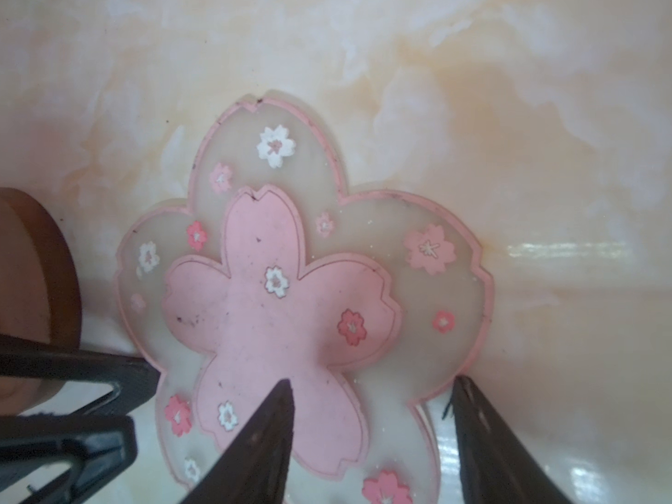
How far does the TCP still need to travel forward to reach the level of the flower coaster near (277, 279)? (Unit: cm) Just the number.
3.0
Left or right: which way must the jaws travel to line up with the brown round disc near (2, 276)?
left
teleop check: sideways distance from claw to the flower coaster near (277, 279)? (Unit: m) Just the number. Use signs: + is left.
0.035
